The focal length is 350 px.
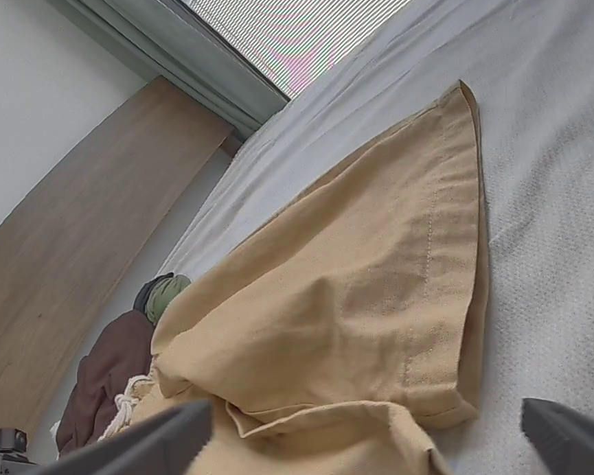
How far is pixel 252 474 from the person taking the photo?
14.3 centimetres

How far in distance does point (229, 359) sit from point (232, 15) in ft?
4.565

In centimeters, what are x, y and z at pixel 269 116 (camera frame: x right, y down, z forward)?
(-11.8, -47.5, 137.0)

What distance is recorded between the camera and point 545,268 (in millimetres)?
110

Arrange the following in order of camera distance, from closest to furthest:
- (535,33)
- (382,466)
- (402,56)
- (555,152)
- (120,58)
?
(382,466), (555,152), (535,33), (402,56), (120,58)

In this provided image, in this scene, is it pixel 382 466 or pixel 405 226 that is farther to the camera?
pixel 405 226

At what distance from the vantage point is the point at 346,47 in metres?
1.173

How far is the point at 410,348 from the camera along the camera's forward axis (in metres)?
0.118

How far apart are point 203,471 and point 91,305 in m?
1.002

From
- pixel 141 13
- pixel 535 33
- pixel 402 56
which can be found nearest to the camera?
pixel 535 33

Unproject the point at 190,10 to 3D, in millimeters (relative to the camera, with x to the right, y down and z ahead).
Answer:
(-452, -883, 1254)

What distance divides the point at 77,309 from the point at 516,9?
1.169 meters

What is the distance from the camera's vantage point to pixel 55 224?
1.004 m

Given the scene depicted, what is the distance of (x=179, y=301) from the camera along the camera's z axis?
0.408 meters

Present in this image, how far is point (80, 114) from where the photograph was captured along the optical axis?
1191mm

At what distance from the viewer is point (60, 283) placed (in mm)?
955

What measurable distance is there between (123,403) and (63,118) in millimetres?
1167

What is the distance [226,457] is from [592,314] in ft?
0.556

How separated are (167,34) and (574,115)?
1403 mm

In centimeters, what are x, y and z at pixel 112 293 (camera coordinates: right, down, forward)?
(-55.7, 16.6, 102.5)

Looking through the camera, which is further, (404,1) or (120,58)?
(120,58)

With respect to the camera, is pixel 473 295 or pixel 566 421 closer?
pixel 566 421

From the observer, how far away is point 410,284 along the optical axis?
0.137 m
